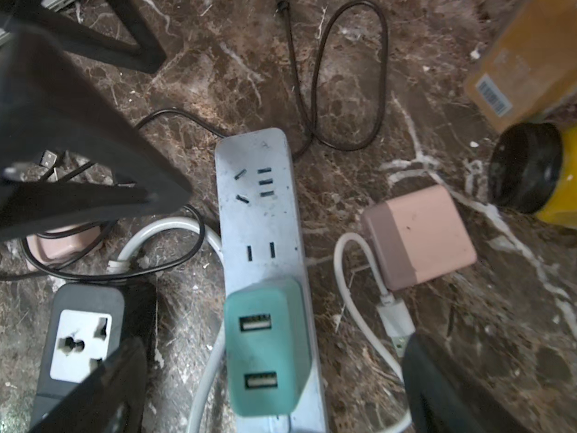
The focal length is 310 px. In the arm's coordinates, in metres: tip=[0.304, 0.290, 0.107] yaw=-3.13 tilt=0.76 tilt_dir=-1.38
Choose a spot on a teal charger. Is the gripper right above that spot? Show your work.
Teal charger: pixel (267, 337)
Spot straight below the gripper: (287, 340)
Error right in the picture ≈ -0.008 m
Error up in the picture ≈ 0.000 m
Picture right, in the arm's axes = (cos(yaw), sin(yaw)) = (cos(-3.13), sin(-3.13)) = (-1.000, -0.012)
Picture up, in the arm's axes = (-sin(yaw), cos(yaw)) = (0.012, -1.000)
Move = error right * picture right + error up * picture up = -0.008 * (-1.000, -0.012) + 0.000 * (0.012, -1.000) = (0.008, 0.000) m
Target = tip + move = (0.304, 0.290) + (0.008, 0.000) = (0.312, 0.290) m
Length of the move = sqrt(0.008^2 + 0.000^2) = 0.008 m
Lined up (within 0.02 m)? 0.008 < 0.02, so yes
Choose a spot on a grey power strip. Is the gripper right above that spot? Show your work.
Grey power strip: pixel (255, 167)
Spot straight below the gripper: (287, 340)
Error right in the picture ≈ -0.024 m
Error up in the picture ≈ 0.075 m
Picture right, in the arm's axes = (cos(yaw), sin(yaw)) = (cos(-3.13), sin(-3.13)) = (-1.000, -0.012)
Picture up, in the arm's axes = (-sin(yaw), cos(yaw)) = (0.012, -1.000)
Move = error right * picture right + error up * picture up = -0.024 * (-1.000, -0.012) + 0.075 * (0.012, -1.000) = (0.025, -0.075) m
Target = tip + move = (0.304, 0.290) + (0.025, -0.075) = (0.329, 0.215) m
Length of the move = sqrt(0.025^2 + (-0.075)^2) = 0.079 m
Lined up (within 0.02 m)? 0.079 >= 0.02, so no
